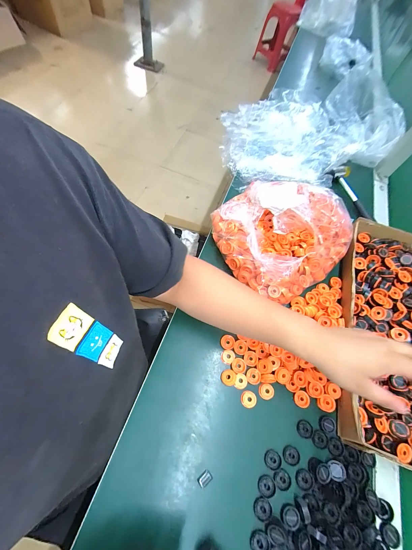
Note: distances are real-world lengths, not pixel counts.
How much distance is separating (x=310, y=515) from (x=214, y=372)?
22.6 cm

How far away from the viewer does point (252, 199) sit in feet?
1.63

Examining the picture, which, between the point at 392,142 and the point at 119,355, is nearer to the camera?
the point at 119,355

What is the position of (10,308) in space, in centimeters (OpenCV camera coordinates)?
(-14.4, 2.5, 16.8)

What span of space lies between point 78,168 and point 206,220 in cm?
137.1

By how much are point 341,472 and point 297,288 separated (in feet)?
0.98

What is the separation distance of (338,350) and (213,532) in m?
0.31

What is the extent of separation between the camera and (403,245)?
53.0 cm

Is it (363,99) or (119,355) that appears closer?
(119,355)

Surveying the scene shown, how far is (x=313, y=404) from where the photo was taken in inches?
15.49

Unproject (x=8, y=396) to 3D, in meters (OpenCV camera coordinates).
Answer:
(-0.150, 0.092, 0.173)

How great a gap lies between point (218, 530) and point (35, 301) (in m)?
0.39

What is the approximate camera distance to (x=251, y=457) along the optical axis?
1.155ft

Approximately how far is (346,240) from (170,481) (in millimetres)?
523

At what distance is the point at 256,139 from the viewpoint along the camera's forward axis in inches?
24.82

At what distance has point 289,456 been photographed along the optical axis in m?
0.36

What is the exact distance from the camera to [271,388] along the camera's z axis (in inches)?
15.46

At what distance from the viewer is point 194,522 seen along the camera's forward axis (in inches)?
12.62

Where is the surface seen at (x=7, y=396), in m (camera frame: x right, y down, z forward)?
(-0.150, 0.092, 0.172)

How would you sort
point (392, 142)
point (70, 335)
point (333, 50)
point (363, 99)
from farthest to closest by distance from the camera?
point (333, 50), point (363, 99), point (392, 142), point (70, 335)

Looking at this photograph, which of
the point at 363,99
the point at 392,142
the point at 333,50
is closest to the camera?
the point at 392,142

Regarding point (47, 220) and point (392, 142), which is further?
point (392, 142)

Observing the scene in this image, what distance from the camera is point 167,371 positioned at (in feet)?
1.31
